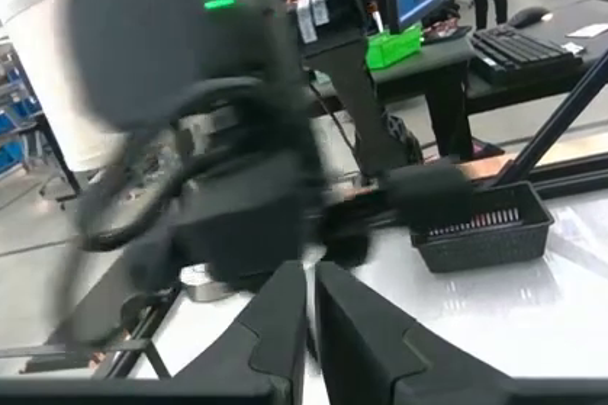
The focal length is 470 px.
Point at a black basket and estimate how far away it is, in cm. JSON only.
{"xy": [499, 238], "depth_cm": 54.5}
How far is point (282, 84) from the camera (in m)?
0.198
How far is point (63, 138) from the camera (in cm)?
58.2
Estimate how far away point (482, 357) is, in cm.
45.6
